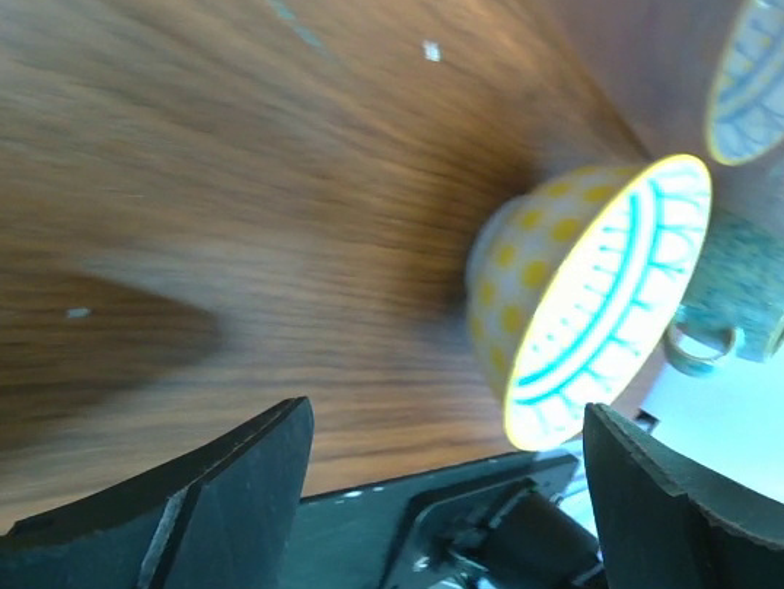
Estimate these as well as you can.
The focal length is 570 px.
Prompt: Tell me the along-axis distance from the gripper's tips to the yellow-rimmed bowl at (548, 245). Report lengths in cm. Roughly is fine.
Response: Close to 5 cm.

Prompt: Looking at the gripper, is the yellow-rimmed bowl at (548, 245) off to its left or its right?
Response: Looks like right.

